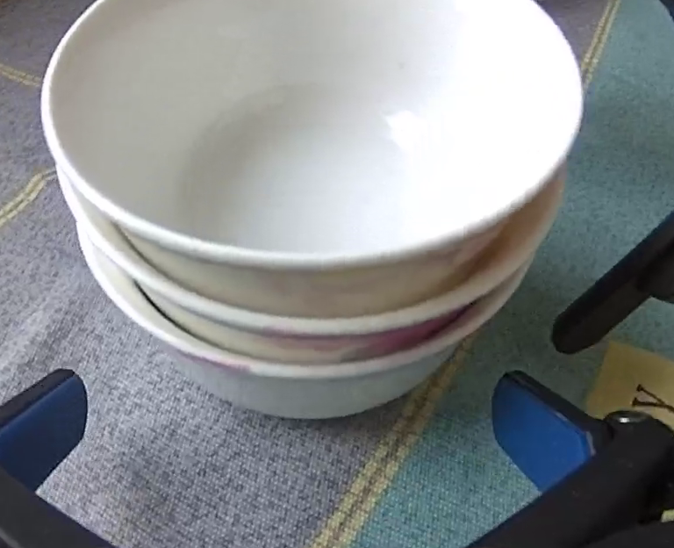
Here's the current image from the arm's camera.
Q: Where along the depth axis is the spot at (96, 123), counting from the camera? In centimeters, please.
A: about 12.7 centimeters
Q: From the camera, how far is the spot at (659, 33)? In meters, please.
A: about 0.312 meters
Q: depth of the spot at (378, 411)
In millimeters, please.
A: about 169 millimeters
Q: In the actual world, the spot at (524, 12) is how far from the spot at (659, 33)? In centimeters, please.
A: about 23.7 centimeters
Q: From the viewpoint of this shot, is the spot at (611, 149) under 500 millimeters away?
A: yes
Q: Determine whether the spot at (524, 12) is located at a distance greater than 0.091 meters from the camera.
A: yes
